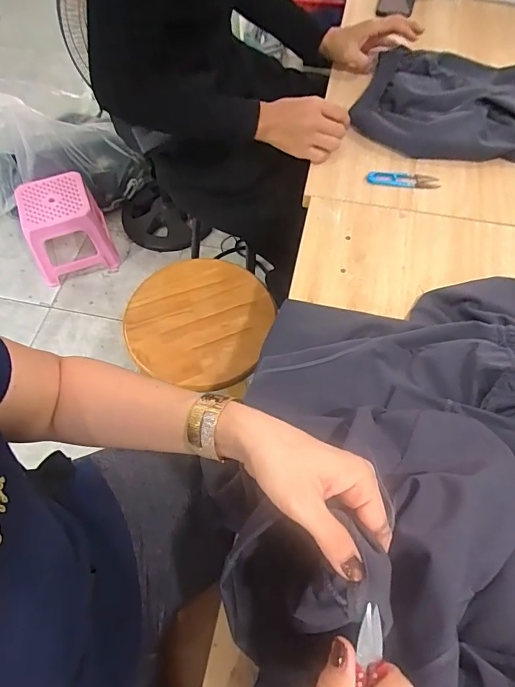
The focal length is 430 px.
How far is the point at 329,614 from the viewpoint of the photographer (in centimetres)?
26.5

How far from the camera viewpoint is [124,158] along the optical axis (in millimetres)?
1586

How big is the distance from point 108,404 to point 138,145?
23.86 inches

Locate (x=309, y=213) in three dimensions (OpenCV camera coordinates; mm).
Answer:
(83, -210, 715)

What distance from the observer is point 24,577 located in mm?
249

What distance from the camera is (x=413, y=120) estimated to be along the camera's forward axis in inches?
31.06

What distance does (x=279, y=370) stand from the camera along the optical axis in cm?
55.1

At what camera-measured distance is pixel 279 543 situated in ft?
1.21

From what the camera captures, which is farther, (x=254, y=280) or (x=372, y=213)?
(x=254, y=280)

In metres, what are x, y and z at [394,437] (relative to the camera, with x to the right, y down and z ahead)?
(0.136, 0.094, 0.436)

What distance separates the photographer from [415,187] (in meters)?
0.75

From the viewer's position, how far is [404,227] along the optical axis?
0.71m

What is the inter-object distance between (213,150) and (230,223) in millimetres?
167

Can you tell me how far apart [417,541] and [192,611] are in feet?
1.13

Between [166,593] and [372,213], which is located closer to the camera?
[166,593]

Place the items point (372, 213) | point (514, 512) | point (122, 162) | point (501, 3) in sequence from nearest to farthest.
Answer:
point (514, 512), point (372, 213), point (501, 3), point (122, 162)

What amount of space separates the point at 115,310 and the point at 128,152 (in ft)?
1.92

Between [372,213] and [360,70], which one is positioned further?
[360,70]

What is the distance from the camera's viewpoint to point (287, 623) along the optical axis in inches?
13.63

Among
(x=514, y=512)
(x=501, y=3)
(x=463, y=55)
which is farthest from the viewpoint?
(x=501, y=3)

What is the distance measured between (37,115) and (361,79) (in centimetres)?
103.2

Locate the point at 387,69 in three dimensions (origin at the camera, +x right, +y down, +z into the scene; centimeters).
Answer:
(24.7, -52.2, 85.6)

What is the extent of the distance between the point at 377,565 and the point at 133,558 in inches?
11.04
